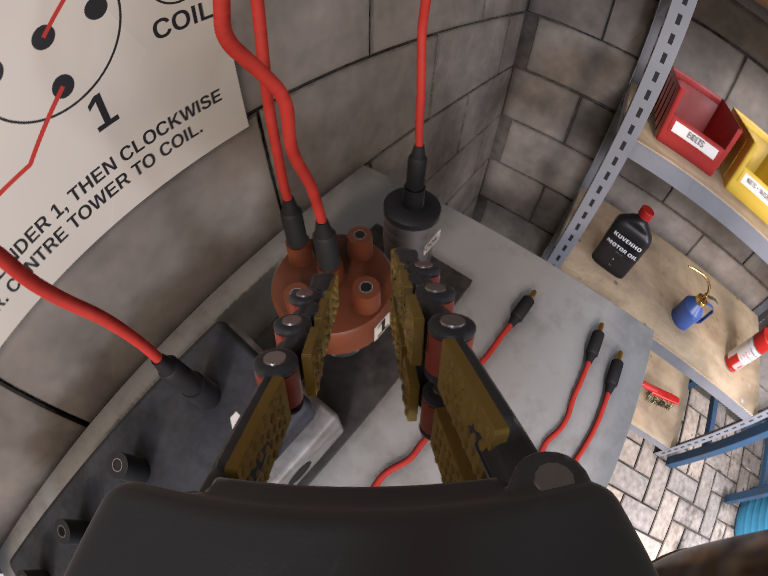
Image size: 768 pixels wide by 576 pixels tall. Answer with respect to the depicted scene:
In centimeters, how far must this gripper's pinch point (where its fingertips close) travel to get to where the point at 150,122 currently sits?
24.6

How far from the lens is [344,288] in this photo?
279 millimetres

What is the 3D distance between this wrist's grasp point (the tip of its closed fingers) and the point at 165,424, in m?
0.188

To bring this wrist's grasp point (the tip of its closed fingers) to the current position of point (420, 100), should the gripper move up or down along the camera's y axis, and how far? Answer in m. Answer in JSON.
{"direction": "up", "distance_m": 0.152}

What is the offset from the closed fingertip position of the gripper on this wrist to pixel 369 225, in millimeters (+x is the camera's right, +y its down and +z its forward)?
(-10, -93, 308)

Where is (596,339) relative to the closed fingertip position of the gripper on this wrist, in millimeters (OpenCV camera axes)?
(267, 54, 201)

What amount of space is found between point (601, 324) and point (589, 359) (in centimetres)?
5.7

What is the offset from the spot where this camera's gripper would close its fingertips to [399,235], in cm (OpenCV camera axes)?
(2.5, -5.9, 17.0)

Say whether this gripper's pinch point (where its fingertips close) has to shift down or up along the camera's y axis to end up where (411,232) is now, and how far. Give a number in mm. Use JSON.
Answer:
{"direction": "up", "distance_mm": 60}

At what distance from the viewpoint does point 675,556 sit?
0.665ft

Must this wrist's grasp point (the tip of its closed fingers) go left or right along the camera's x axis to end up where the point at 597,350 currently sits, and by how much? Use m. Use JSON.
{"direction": "right", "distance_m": 0.264}

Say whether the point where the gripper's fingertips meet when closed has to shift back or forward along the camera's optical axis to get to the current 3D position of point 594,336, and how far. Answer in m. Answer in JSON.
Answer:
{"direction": "forward", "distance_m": 0.206}

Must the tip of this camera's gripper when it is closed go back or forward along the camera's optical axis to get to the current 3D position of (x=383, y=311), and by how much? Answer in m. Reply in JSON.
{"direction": "forward", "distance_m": 0.103}

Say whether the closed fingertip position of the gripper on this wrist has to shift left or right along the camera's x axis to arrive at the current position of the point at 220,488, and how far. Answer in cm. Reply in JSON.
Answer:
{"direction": "left", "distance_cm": 1.9}

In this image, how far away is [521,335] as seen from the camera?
1.281 ft

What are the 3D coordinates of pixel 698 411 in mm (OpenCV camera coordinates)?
(1466, 576, 1103)

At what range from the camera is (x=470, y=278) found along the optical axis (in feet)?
1.420

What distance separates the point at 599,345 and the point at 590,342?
12mm

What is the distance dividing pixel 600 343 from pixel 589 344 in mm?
15

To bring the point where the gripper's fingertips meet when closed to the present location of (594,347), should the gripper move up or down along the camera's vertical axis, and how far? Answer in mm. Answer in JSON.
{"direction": "down", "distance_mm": 63}
